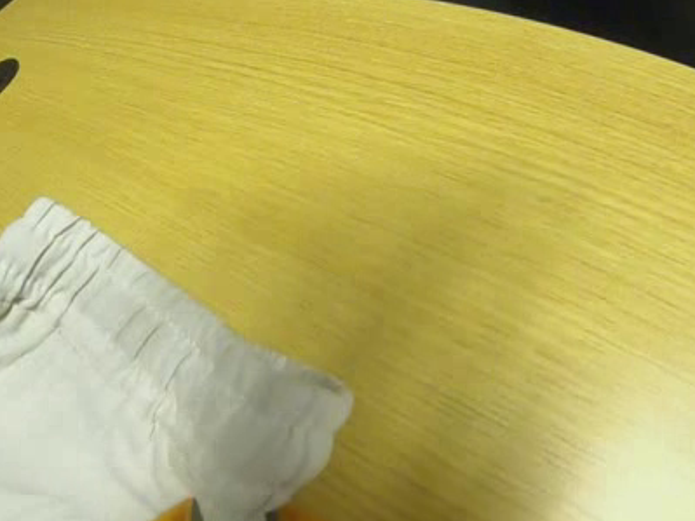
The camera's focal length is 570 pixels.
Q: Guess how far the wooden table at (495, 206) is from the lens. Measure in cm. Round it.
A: 17 cm
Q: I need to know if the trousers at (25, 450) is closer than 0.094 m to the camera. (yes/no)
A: no
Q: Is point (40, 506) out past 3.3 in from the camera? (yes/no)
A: yes
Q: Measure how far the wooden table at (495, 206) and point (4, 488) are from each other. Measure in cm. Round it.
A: 19 cm
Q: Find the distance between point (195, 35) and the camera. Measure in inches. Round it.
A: 11 in
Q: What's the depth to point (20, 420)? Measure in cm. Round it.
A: 16 cm
